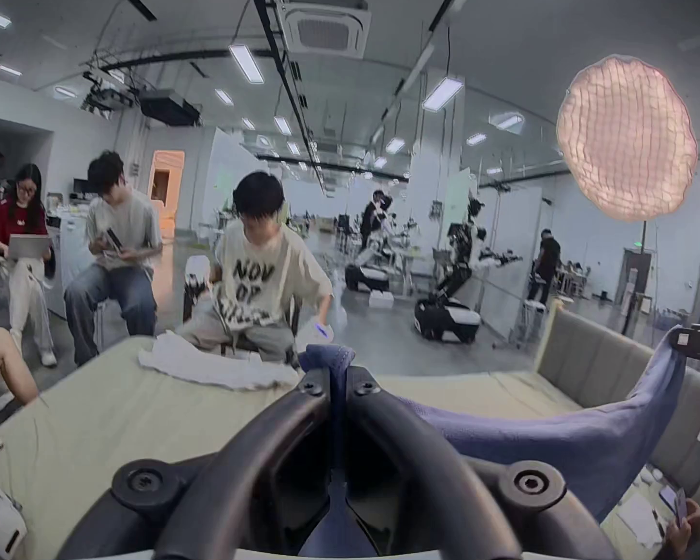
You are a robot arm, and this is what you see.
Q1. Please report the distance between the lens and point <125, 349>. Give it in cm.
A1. 85 centimeters

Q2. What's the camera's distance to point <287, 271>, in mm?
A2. 1237 millimeters

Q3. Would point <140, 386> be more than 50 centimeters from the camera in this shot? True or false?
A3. true

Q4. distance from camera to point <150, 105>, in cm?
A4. 436 centimeters

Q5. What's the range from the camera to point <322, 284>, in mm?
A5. 1242 millimeters

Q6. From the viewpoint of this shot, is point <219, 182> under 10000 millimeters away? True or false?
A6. true

